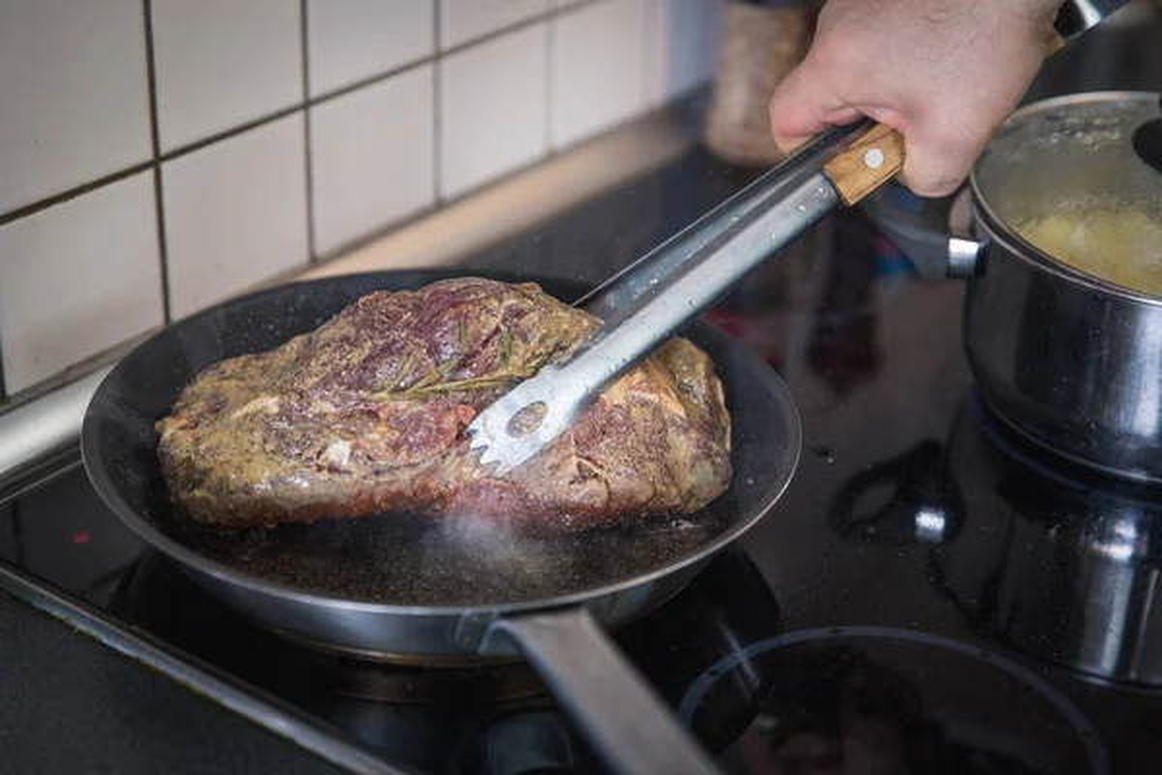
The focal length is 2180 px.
the pan rim located at <355, 605> depth from viewpoint - 751 mm.
the roast beef/point <903, 374> closer to camera - The roast beef.
measured depth of the metal tongs located at <686, 283> - 825 mm.
